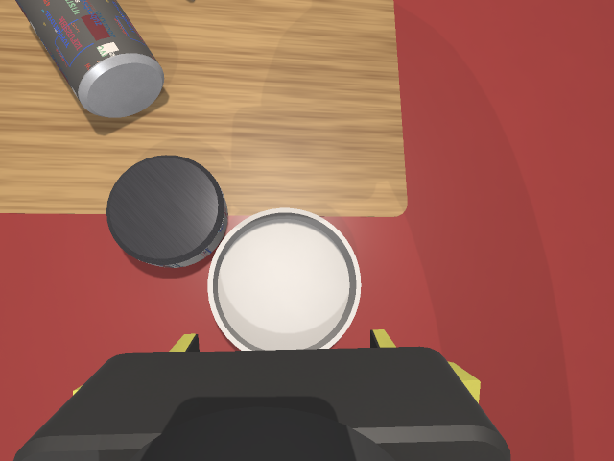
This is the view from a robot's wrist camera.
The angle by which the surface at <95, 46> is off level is 1°.
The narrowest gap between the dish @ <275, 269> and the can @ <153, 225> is 0.4cm.
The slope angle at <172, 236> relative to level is 0°.
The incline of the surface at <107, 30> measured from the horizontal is 24°.
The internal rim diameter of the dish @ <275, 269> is 11.1cm.
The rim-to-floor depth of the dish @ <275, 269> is 2.0cm.
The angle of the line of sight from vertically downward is 12°.
